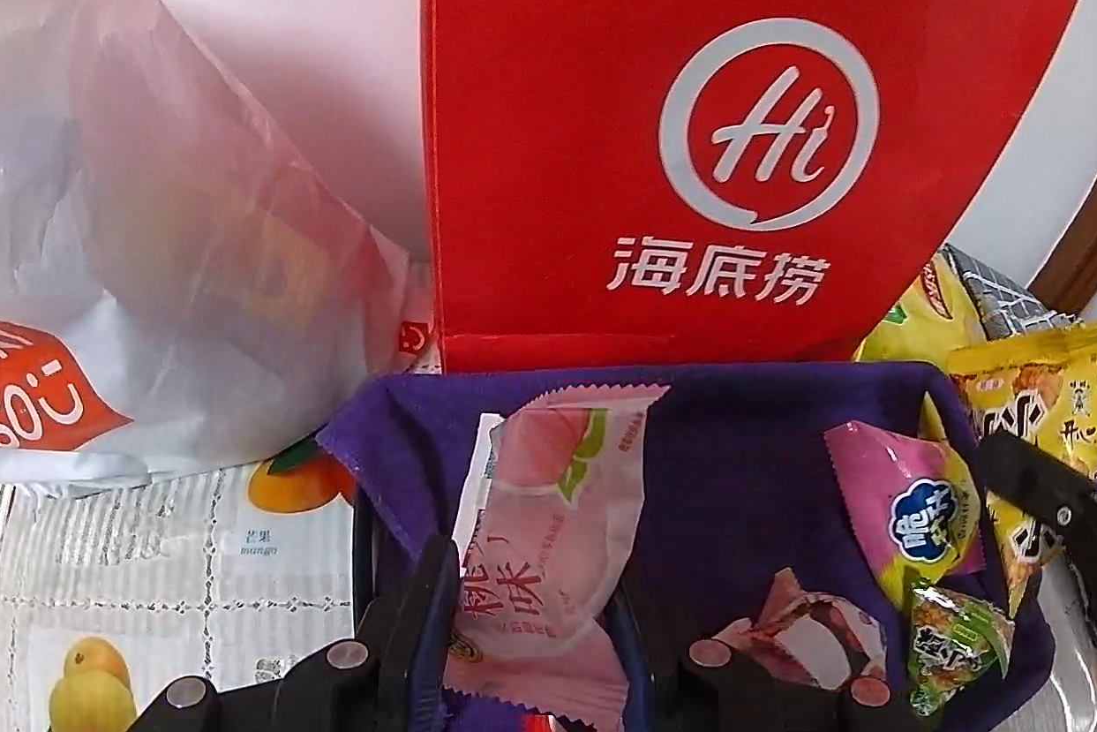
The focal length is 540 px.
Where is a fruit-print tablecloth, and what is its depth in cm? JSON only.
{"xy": [129, 577], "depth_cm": 19.0}
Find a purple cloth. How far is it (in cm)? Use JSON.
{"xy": [729, 436], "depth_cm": 25.7}
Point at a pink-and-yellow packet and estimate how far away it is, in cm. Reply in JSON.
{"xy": [913, 507], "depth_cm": 18.6}
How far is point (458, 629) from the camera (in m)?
0.096
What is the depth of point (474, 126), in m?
0.141
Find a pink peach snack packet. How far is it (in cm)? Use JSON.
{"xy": [561, 533], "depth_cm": 9.5}
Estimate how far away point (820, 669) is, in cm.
13.6
